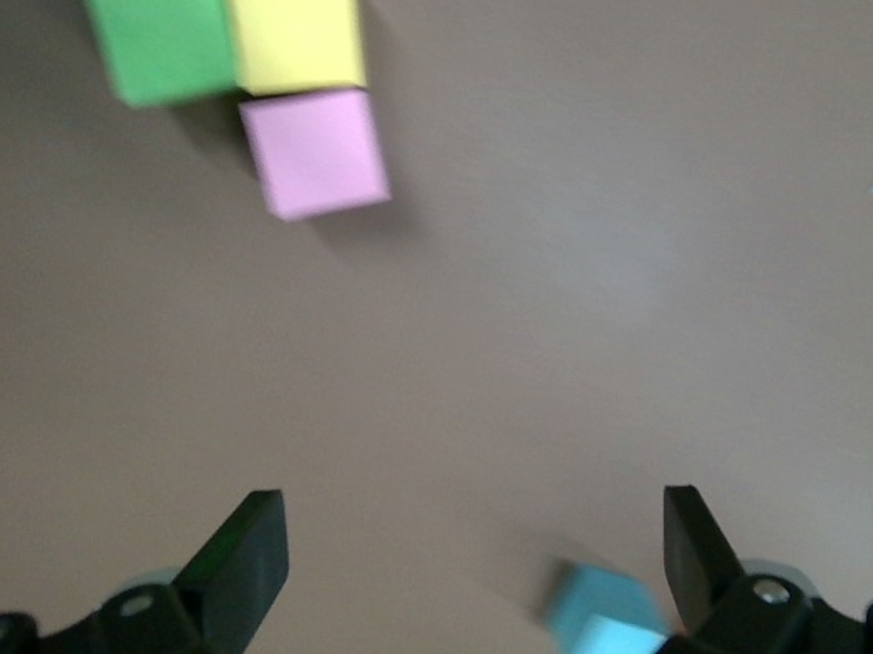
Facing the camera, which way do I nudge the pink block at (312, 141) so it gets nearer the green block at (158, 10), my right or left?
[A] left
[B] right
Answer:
[B]
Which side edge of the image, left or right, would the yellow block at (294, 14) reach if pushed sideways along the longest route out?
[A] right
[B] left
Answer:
[A]
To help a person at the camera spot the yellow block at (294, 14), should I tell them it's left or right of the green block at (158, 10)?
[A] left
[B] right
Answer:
[B]
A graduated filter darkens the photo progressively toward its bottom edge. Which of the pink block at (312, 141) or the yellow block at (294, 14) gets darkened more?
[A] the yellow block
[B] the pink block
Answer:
[B]
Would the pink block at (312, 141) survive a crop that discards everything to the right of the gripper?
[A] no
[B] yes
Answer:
[B]
